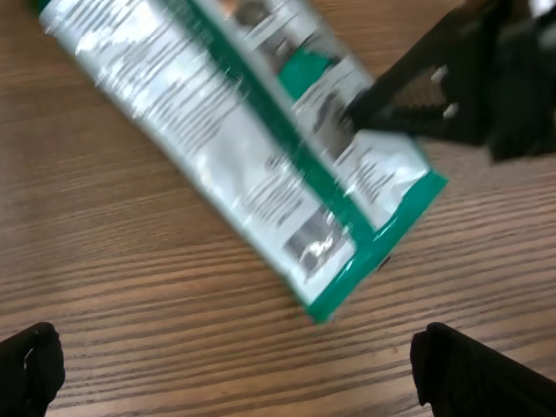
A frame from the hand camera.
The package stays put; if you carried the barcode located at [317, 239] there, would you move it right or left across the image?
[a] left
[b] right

[a] left

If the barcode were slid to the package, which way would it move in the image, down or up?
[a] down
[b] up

[b] up

